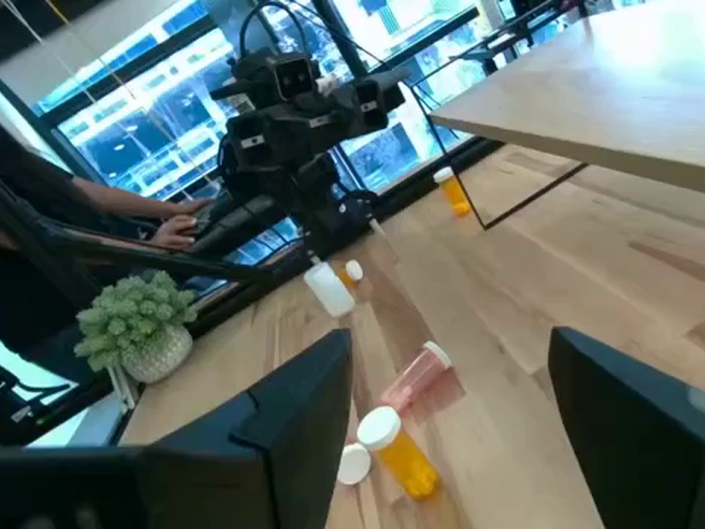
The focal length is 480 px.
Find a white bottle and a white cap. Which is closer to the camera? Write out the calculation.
White bottle: at (320, 278), depth ≈ 54.0 cm
White cap: at (379, 426), depth ≈ 27.5 cm
Compare the depths: 27.5 < 54.0
Answer: white cap
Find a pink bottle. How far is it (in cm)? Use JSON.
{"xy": [431, 362], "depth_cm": 38.3}
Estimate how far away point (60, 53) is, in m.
2.639
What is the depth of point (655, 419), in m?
0.068
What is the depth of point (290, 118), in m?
0.529
